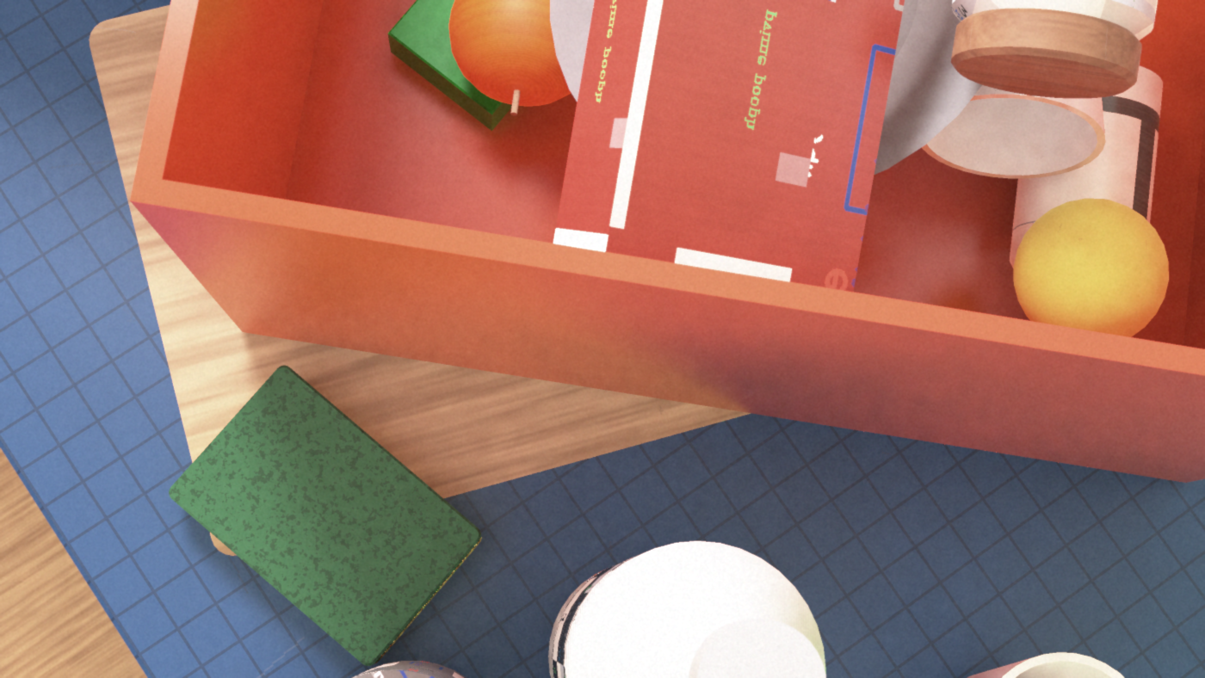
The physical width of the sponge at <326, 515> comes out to 6.8 centimetres.
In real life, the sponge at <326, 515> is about 10.6 centimetres long.
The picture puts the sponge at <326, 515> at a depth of 65.2 centimetres.
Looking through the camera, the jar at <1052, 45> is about 51.8 centimetres away.
